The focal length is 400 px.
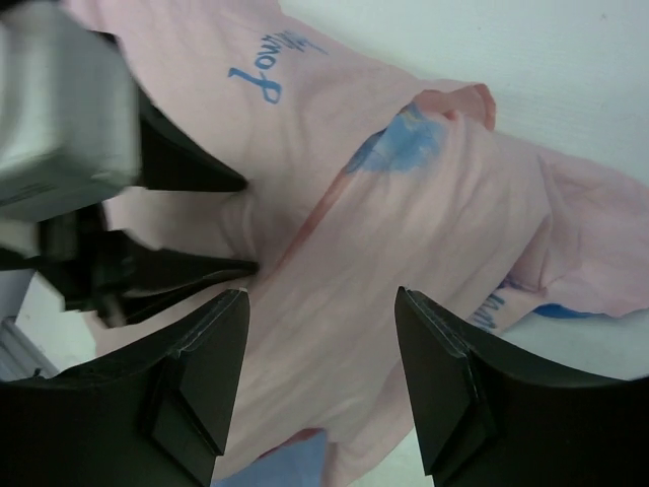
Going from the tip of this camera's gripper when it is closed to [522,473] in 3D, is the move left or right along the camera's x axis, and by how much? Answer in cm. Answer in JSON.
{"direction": "right", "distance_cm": 3.4}

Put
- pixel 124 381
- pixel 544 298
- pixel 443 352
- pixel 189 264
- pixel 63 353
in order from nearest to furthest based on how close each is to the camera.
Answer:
1. pixel 124 381
2. pixel 443 352
3. pixel 189 264
4. pixel 544 298
5. pixel 63 353

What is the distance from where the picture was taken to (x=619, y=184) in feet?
0.904

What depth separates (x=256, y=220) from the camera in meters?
0.231

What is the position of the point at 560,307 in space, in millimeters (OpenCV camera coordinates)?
(178, 44, 292)

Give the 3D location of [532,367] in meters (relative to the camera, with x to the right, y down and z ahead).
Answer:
(0.039, 0.022, 0.072)

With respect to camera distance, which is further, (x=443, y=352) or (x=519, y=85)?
(x=519, y=85)

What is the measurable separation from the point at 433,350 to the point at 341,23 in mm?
430

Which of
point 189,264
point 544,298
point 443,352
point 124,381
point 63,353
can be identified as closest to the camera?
point 124,381

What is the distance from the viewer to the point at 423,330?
104mm

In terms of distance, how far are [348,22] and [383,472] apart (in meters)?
0.451

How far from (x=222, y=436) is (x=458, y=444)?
0.215 ft

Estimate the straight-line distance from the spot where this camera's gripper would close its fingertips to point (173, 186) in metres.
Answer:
0.111

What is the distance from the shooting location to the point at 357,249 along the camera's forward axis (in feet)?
0.756

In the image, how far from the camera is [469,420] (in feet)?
0.241

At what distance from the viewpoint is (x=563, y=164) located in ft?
0.955

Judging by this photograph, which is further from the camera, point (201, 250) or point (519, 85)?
point (519, 85)

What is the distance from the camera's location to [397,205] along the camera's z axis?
0.227m

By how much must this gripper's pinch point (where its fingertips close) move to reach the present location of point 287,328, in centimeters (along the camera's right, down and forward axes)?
(-1.7, 2.8, 8.4)

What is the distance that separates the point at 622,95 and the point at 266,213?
11.32 inches

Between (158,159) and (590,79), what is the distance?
328 millimetres

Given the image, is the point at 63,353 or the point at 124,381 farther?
the point at 63,353

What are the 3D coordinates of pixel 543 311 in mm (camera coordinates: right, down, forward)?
(169, 48, 300)

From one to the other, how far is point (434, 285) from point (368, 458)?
0.628ft

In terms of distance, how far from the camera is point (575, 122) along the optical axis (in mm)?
308

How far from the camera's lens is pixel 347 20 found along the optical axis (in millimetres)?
425

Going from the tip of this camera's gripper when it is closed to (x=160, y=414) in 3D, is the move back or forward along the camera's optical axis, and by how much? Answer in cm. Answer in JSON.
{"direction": "back", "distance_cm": 8.0}
